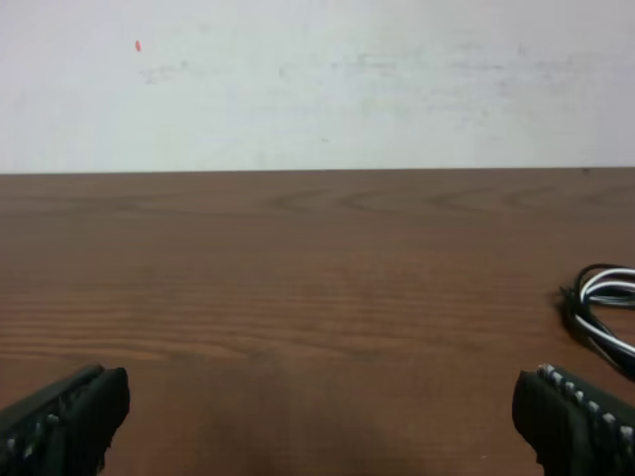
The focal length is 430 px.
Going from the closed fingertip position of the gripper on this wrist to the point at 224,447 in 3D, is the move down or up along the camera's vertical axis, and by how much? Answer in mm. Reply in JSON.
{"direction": "down", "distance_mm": 93}

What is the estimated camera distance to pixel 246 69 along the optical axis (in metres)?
0.548

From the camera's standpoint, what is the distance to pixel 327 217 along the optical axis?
49.7 cm

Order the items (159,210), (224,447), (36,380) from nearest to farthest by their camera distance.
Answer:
(224,447) → (36,380) → (159,210)

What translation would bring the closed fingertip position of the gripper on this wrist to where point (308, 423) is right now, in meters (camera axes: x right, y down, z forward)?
(-0.006, 0.084, 0.177)

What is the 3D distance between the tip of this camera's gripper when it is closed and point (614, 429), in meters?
0.055

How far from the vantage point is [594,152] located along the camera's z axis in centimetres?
61.1

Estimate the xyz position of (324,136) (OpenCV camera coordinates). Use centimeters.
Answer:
(1.0, -13.9, 59.2)

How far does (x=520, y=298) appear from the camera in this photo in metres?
0.372

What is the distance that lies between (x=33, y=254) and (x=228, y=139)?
0.274 meters

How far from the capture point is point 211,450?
25.8 centimetres

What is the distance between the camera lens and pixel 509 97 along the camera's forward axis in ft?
1.869

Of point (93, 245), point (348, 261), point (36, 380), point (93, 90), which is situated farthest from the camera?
point (93, 90)

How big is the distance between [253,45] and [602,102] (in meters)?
0.474

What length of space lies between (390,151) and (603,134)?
30.4 cm

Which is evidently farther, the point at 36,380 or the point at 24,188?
the point at 24,188

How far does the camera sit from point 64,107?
569 mm

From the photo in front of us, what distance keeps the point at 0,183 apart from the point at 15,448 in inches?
25.83

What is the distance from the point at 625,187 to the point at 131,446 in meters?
0.634

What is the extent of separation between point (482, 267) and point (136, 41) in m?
0.483

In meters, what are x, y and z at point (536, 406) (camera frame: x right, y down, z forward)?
(0.046, 0.036, 0.089)

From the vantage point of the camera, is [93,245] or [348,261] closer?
[348,261]

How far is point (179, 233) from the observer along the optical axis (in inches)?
18.52

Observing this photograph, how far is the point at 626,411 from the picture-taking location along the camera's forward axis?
72 mm

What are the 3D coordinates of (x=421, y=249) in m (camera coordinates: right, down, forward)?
(0.107, 0.012, 0.441)

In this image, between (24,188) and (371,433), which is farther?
(24,188)

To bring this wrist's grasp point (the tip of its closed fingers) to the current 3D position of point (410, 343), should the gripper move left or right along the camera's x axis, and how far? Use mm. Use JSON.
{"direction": "right", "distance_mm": 71}
